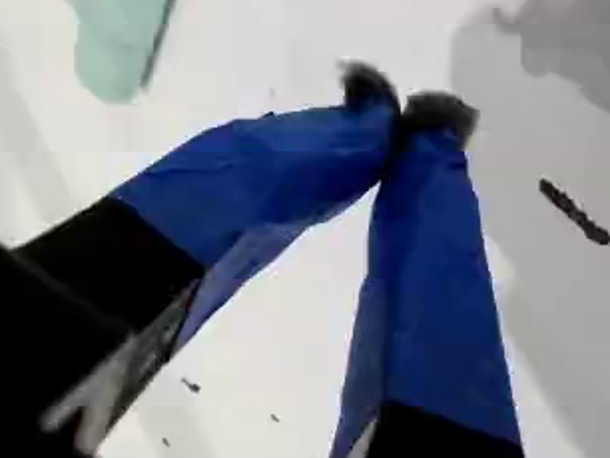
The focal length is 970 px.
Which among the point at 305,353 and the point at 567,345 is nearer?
the point at 567,345

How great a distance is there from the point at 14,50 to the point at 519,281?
7.81 inches

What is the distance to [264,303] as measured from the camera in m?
0.229

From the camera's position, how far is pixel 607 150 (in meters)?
0.143

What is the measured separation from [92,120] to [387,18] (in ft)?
0.410

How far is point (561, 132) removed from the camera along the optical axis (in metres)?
0.149

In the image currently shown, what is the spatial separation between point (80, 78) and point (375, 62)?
4.68 inches

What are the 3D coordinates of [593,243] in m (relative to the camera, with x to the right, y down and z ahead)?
(0.045, 0.002, 0.149)

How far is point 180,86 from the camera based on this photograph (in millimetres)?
235

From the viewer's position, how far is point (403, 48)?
171mm

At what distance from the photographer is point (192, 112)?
0.232 m

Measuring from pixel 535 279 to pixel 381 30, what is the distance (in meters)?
0.053

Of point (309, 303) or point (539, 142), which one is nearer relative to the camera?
point (539, 142)

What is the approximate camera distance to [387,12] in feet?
0.566

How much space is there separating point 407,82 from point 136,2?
0.092 m

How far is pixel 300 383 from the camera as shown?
0.224 m

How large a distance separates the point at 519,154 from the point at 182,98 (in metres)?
0.103

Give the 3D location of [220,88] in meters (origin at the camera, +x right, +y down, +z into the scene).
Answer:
(-0.019, -0.032, 0.221)

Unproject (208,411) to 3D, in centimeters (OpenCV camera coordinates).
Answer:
(-2.6, 4.9, 26.5)

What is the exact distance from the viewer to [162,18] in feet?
0.766
